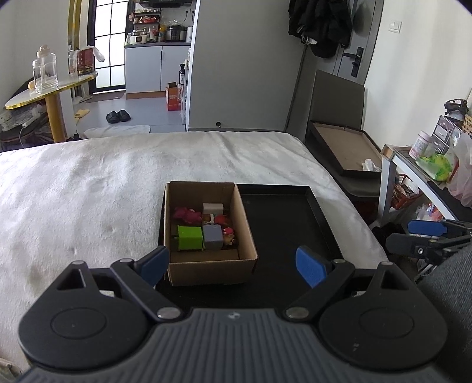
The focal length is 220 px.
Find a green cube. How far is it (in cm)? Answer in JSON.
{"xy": [190, 237], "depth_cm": 38.4}
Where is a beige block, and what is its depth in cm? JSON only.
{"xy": [212, 208], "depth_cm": 45.7}
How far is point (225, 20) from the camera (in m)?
1.16
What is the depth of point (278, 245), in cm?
45.5
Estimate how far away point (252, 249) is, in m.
0.34
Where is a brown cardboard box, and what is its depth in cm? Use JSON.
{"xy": [242, 224], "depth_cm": 39.6}
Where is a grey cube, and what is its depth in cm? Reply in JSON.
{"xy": [212, 236], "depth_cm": 39.9}
